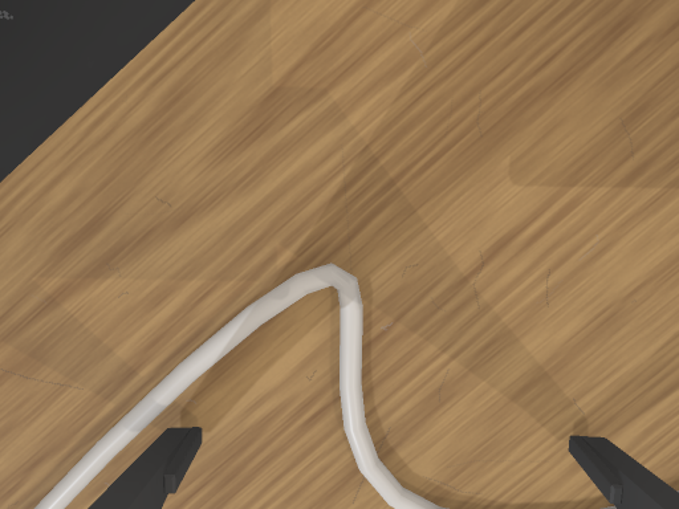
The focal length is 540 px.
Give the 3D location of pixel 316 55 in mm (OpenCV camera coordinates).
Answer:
(-5, -44, 119)

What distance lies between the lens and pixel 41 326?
0.13 metres

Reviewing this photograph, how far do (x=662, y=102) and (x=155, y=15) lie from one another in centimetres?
11.3

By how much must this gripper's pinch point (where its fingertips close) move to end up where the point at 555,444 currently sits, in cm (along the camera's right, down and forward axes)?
(4.0, 0.2, 0.2)

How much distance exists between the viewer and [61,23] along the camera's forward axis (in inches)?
4.71

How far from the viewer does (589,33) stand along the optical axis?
0.12m

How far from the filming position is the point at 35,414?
0.13 meters

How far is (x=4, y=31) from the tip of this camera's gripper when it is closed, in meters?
0.12

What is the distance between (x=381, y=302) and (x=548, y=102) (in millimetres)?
58

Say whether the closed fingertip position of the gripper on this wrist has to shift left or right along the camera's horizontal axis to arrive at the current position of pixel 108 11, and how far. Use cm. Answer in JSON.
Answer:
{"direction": "left", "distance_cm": 6.1}

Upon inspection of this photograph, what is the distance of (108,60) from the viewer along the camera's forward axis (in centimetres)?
12.0

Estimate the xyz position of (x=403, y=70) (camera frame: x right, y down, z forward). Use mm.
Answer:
(14, -40, 119)

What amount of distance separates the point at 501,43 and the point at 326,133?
0.04 meters

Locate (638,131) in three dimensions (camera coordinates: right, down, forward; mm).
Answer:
(66, -27, 120)

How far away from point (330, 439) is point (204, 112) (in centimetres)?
8.1

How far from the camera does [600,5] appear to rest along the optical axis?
0.12m

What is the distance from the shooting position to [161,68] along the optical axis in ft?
0.39

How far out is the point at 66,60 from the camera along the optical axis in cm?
12.0

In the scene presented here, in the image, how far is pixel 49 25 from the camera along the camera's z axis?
12.0 cm
